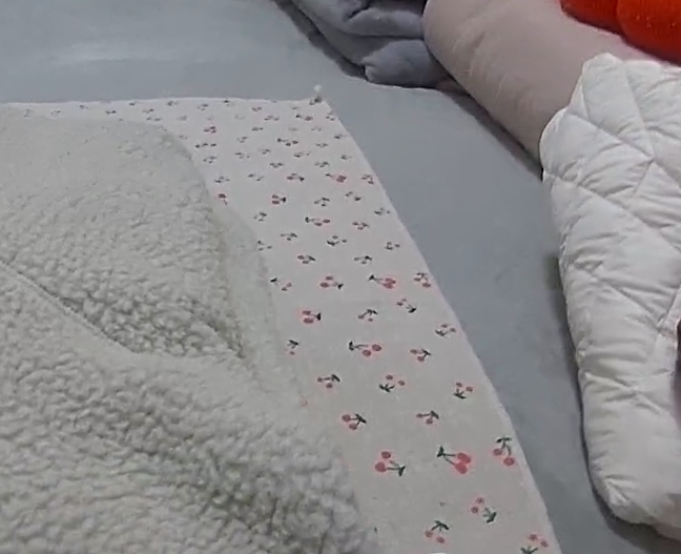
[INFO] the surface at (211, 398) / the surface at (664, 423) distance: 22.8 centimeters
[INFO] the surface at (165, 380) / the surface at (38, 205) distance: 10.5 centimeters
[INFO] the surface at (447, 467) camera distance: 29.8 centimeters
[INFO] nearer of the surface at (665, 156) and the surface at (183, 509): the surface at (183, 509)
